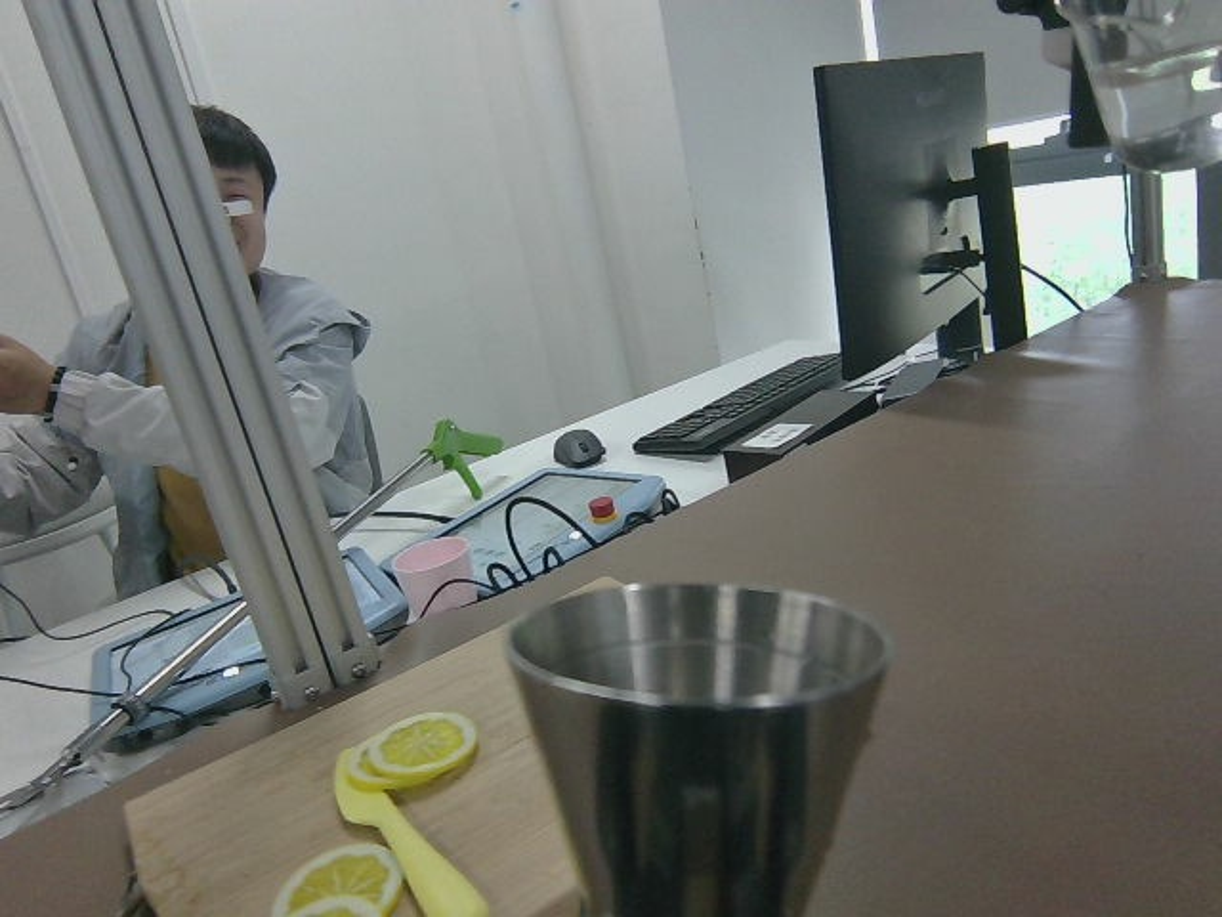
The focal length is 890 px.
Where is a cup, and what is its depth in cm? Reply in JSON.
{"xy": [697, 715], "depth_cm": 12.1}
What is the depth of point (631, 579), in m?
0.671
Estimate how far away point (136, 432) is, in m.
1.057
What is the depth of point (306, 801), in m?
0.468
